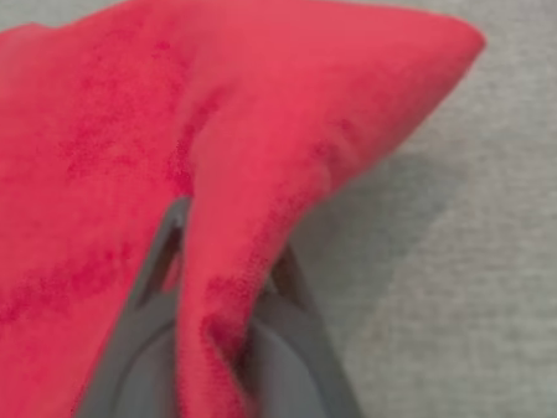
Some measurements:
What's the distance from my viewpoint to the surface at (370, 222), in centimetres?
approx. 13.7 centimetres
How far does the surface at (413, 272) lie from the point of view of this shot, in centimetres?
approx. 12.9 centimetres
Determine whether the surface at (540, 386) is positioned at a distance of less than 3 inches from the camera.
no
